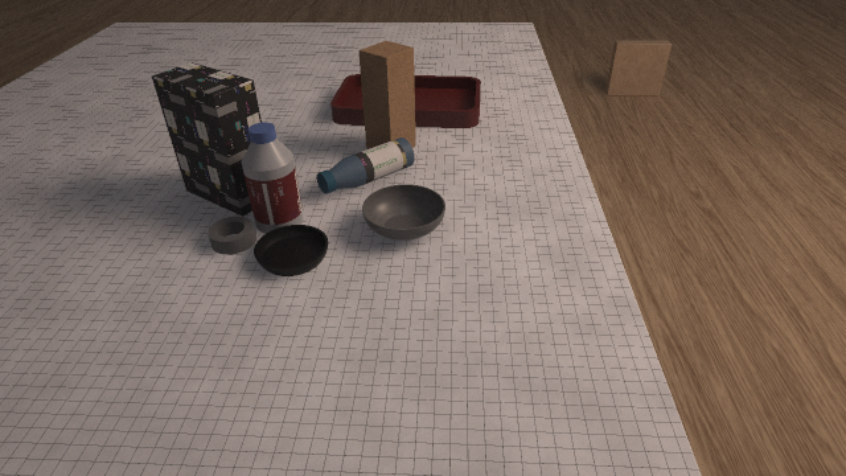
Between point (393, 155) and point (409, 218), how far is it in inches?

approx. 4.7 inches

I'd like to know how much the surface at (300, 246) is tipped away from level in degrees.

approx. 0°

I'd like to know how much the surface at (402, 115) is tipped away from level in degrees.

approx. 90°

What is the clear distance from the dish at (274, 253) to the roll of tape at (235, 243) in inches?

approx. 0.6 inches

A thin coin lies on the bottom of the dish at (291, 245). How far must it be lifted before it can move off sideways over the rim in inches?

approx. 0.5 inches

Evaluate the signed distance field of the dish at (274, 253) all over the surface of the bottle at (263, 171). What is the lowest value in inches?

approx. 0.3 inches

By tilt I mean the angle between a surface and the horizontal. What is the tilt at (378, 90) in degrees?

approx. 90°

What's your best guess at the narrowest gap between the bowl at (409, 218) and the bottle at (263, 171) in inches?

approx. 3.2 inches

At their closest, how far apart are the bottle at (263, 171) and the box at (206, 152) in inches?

approx. 0.7 inches

